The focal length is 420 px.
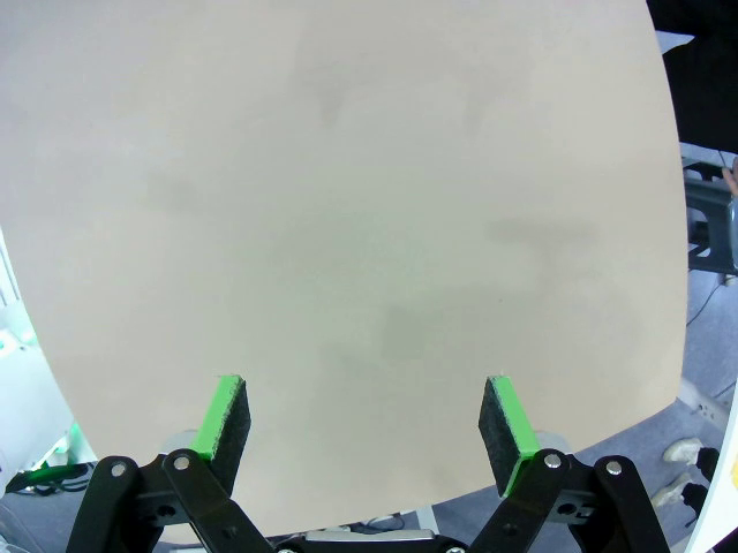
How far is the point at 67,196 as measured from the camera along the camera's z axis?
0.832 feet

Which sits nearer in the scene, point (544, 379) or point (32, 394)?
point (544, 379)

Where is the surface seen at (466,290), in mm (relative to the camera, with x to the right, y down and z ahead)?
(71, 4, 306)

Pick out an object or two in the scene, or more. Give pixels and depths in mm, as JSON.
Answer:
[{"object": "desk", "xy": [346, 229], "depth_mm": 285}]

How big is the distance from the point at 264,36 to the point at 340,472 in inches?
13.81

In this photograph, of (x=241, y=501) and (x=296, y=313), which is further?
(x=241, y=501)

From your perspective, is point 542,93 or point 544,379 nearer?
point 542,93

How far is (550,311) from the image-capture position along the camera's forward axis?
31.9cm

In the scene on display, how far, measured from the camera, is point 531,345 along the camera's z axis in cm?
32.5

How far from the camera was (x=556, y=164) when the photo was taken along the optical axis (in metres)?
0.287

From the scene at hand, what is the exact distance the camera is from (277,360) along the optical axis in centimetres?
30.5

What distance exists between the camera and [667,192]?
0.302 m

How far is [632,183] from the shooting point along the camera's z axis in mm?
297

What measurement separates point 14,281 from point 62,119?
27.5 cm

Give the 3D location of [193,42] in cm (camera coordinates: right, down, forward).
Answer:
(-12.5, -17.0, 23.8)

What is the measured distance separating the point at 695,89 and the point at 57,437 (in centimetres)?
101.7

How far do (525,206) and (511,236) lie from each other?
25 mm

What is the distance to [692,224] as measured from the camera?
1.221 meters
